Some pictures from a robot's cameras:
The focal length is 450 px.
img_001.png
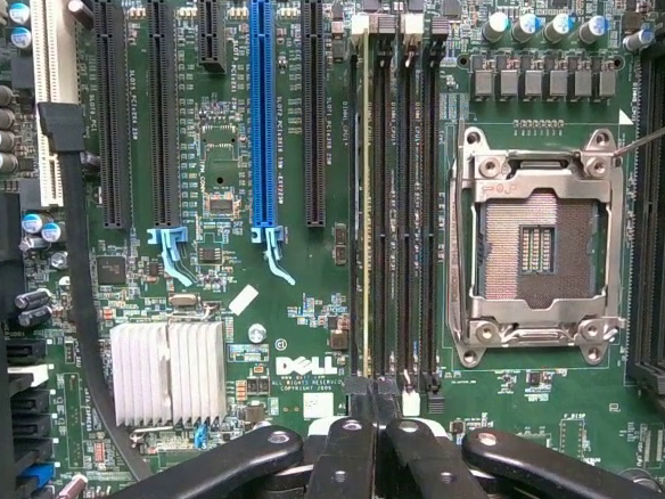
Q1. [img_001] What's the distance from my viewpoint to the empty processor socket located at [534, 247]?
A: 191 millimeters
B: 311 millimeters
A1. A: 191 millimeters

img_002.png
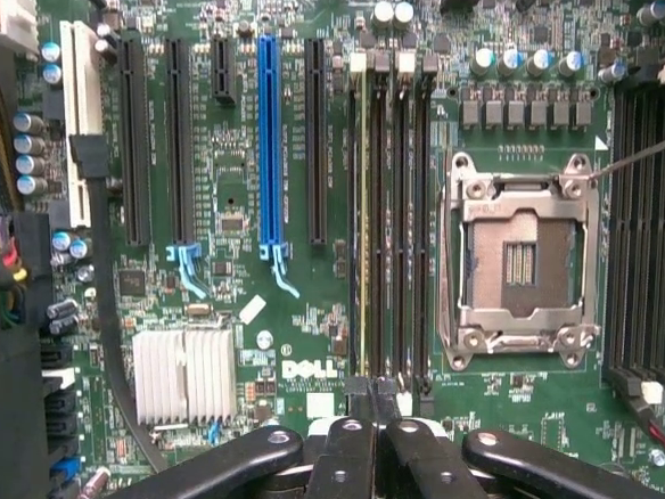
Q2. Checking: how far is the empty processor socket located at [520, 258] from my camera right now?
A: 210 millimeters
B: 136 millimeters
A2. A: 210 millimeters

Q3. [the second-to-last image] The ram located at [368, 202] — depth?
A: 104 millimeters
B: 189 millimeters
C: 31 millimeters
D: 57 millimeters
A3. B: 189 millimeters

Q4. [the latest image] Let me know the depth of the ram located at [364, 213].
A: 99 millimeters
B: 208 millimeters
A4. B: 208 millimeters

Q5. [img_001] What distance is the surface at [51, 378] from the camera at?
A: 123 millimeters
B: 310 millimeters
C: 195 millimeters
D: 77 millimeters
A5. C: 195 millimeters

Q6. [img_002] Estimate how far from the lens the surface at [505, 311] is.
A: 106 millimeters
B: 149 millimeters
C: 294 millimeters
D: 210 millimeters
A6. D: 210 millimeters

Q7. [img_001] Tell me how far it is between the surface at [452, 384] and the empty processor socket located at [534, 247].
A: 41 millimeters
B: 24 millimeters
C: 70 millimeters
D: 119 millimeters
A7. C: 70 millimeters

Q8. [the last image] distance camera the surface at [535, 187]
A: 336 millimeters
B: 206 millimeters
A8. B: 206 millimeters

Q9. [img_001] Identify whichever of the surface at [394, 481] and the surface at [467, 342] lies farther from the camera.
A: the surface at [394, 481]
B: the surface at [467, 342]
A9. B: the surface at [467, 342]

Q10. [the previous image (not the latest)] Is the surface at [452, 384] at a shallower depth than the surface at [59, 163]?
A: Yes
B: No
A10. B: No

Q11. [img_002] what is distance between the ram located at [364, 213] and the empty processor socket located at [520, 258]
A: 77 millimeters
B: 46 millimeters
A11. A: 77 millimeters

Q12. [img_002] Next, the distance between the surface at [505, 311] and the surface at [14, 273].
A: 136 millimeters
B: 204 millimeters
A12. B: 204 millimeters

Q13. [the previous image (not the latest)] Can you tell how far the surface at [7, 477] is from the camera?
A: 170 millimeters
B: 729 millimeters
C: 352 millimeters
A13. A: 170 millimeters

